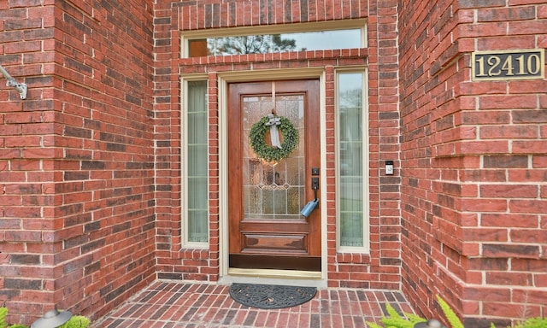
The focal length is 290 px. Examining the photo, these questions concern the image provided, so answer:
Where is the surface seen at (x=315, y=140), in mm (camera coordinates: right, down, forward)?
(448, -249, 3023)

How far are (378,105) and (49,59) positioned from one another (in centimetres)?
272

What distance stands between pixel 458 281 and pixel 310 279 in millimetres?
1524

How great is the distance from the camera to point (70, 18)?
2.10 meters

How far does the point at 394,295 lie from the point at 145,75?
331 cm

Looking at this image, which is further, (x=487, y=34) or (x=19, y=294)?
(x=19, y=294)

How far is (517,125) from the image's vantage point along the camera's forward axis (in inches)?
62.9

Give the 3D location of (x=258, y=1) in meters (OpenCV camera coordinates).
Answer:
(-0.15, -1.68, 2.95)

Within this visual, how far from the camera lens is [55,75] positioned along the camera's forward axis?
1.97 meters

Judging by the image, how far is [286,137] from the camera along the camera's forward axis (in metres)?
3.03

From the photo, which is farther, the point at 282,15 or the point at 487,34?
the point at 282,15

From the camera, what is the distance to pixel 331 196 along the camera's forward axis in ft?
9.37

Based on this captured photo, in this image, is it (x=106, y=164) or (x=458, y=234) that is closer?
(x=458, y=234)

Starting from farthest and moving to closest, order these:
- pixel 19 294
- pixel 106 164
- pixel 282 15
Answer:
pixel 282 15 → pixel 106 164 → pixel 19 294

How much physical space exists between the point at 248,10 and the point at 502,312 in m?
3.18

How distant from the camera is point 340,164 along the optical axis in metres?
2.98

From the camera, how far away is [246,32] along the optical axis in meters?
3.08

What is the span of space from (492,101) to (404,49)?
1222 mm

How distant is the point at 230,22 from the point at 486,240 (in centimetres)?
289

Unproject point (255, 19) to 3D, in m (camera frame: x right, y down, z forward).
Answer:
(-0.18, -1.50, 2.95)

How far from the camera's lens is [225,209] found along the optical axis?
10.1ft

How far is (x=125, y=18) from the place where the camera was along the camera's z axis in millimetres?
2713

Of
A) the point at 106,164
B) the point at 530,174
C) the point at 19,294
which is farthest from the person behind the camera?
the point at 106,164
